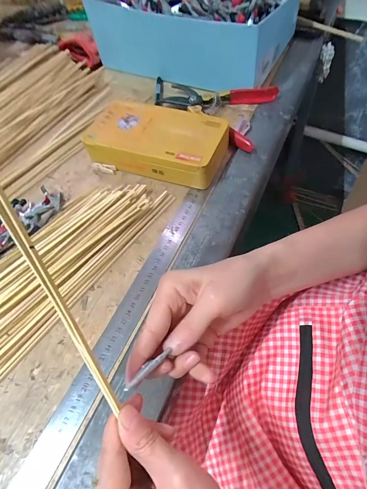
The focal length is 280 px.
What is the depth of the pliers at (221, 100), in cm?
44.5
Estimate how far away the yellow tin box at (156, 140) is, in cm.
39.5
